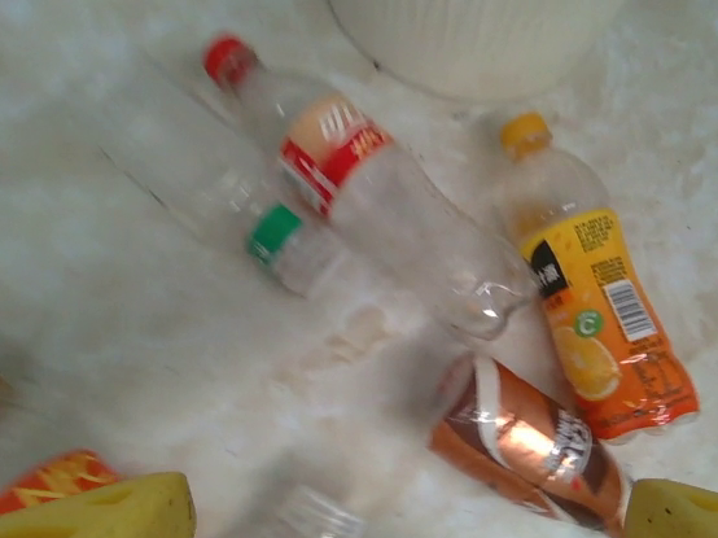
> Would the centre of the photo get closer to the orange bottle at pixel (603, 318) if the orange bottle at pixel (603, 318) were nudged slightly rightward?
no
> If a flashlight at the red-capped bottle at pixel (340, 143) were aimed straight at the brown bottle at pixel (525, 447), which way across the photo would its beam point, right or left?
right
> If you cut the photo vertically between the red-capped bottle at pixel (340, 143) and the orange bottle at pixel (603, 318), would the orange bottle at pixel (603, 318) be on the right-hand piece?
yes
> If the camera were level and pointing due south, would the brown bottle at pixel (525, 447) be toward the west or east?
west
